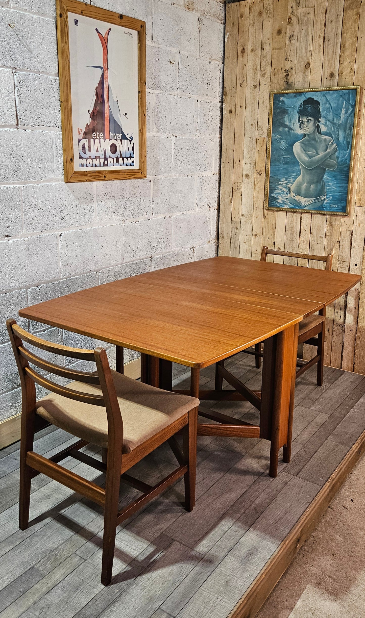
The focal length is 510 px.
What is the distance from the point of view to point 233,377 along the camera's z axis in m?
2.71

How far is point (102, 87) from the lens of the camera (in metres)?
2.69

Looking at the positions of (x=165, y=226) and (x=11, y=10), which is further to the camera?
(x=165, y=226)

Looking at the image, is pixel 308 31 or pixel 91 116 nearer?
pixel 91 116

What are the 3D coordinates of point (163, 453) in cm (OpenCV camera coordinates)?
(-9, 68, 238)

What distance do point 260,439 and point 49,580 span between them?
4.05 feet

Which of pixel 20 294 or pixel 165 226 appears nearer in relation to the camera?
pixel 20 294

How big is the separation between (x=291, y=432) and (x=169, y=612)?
102 centimetres

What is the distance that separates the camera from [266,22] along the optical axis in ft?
11.0

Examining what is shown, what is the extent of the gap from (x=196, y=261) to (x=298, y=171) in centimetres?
95

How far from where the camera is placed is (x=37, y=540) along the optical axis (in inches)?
72.1

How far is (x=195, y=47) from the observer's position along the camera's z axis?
331cm

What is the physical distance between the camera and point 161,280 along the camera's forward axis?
2559 mm

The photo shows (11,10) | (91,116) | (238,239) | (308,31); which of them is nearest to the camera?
(11,10)

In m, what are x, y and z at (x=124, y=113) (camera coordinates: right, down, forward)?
(-0.33, -1.09, 2.85)

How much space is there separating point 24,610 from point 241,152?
3.07 metres

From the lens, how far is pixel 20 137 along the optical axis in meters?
2.31

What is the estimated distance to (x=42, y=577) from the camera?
167 centimetres

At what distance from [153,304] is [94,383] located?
0.70 m

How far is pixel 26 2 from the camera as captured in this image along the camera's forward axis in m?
2.23

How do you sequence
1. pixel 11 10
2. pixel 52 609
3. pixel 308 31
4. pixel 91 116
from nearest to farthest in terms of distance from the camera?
pixel 52 609 < pixel 11 10 < pixel 91 116 < pixel 308 31

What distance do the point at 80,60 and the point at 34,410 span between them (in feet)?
5.75

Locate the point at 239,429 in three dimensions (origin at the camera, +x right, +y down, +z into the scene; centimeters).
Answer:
(25, 53, 225)
